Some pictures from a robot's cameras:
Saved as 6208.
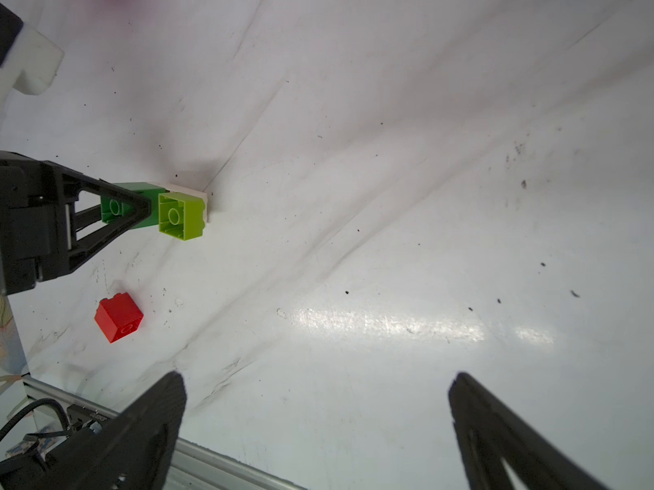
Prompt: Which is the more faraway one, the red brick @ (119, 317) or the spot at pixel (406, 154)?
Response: the red brick @ (119, 317)

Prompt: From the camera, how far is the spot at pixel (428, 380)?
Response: approximately 209 millimeters

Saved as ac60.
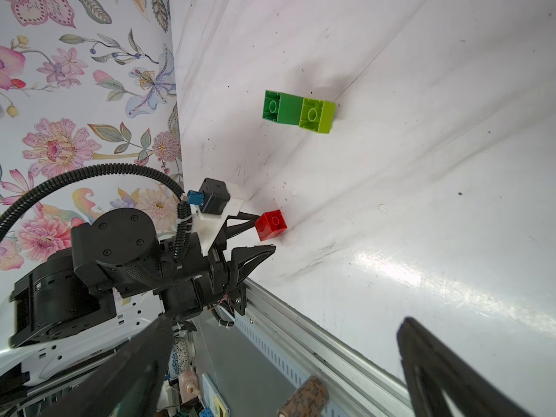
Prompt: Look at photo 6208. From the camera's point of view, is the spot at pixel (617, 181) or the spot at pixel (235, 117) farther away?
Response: the spot at pixel (235, 117)

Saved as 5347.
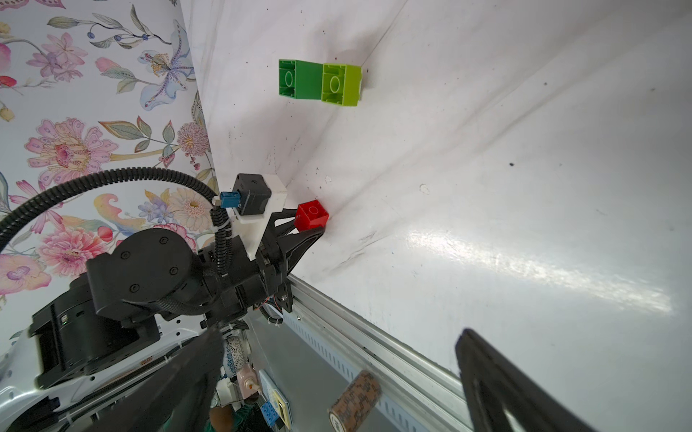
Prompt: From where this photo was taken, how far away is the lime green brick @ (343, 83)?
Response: approximately 220 millimeters

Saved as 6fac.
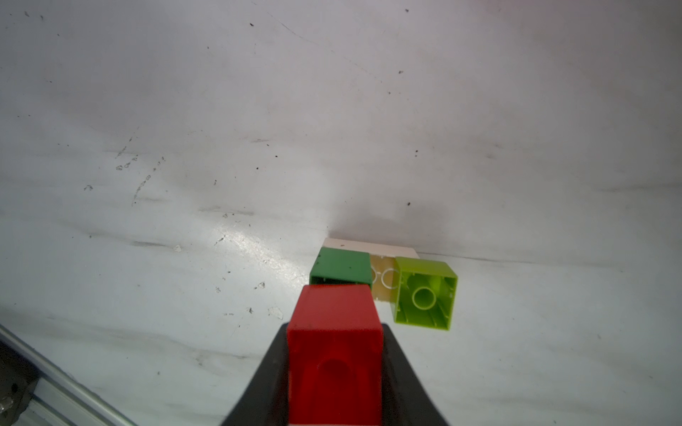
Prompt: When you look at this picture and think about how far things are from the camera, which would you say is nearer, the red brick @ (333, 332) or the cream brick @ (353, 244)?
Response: the red brick

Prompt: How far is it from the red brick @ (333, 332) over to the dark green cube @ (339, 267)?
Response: approximately 57 millimeters

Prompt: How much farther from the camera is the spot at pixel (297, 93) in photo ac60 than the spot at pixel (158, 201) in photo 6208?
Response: 97 millimeters

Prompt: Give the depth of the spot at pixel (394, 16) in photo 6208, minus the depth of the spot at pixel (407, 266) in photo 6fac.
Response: 25 millimeters

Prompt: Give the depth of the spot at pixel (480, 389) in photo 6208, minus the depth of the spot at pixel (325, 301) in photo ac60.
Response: -248 millimeters

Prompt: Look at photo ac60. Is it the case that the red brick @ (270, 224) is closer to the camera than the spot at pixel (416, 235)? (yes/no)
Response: no

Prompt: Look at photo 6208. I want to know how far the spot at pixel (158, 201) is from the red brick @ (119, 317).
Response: approximately 186 millimeters

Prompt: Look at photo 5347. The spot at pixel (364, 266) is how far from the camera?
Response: approximately 309 millimeters

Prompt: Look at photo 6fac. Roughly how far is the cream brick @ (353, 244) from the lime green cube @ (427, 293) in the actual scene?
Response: approximately 56 millimeters

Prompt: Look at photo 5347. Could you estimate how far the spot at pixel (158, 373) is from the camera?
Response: approximately 71 millimeters

